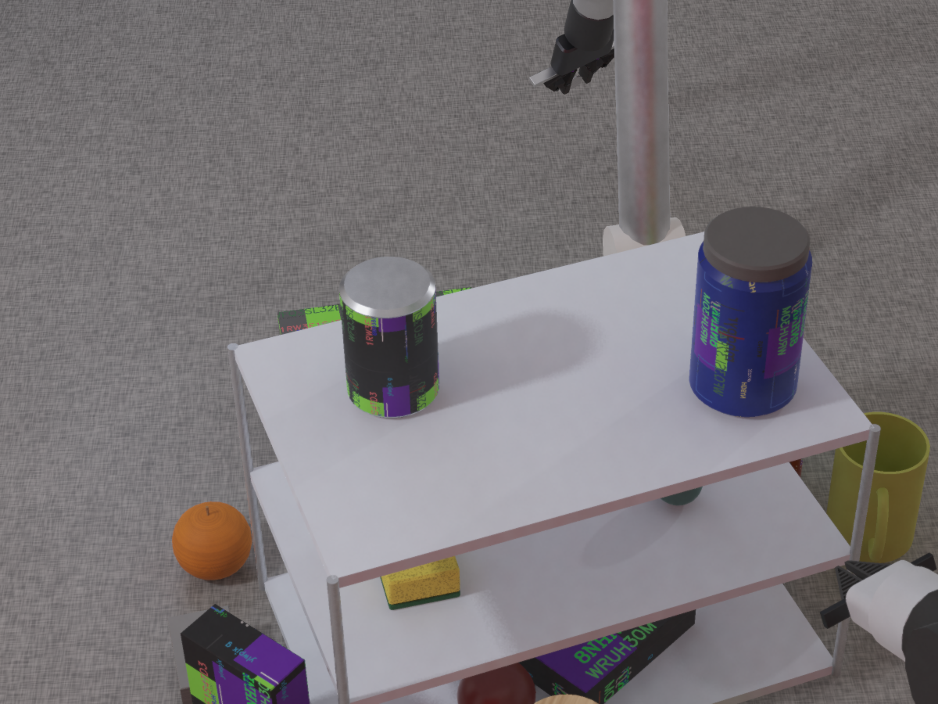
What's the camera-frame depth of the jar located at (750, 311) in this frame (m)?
1.42

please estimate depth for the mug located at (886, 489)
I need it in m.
1.71

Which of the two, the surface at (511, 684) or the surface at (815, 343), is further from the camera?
surface at (815, 343)

